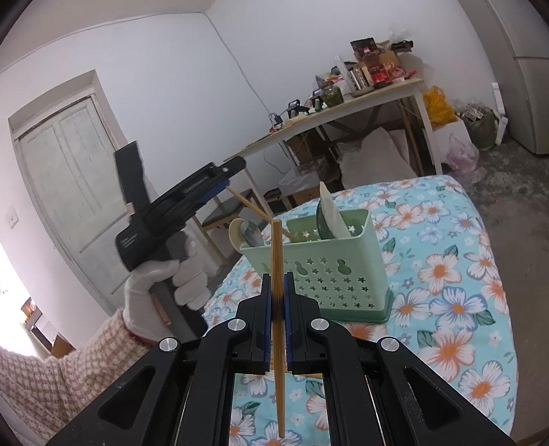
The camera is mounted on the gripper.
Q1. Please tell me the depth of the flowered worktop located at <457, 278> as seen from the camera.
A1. 0.21 metres

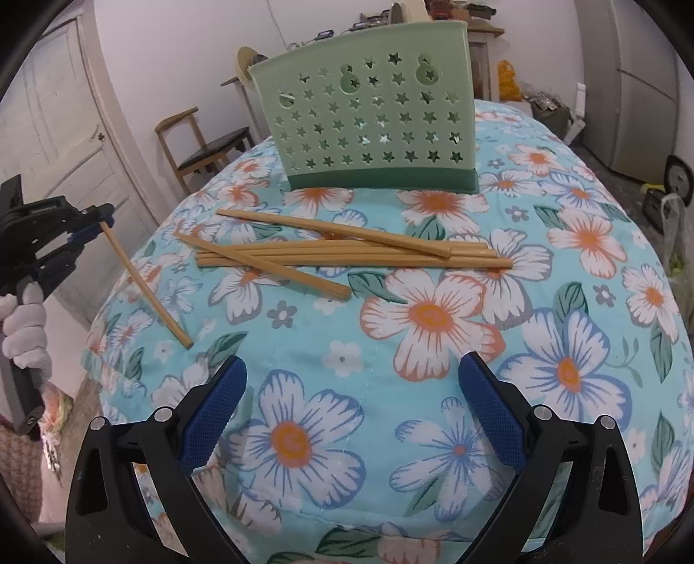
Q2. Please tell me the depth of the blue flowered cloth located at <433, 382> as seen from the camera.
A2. 0.10 metres

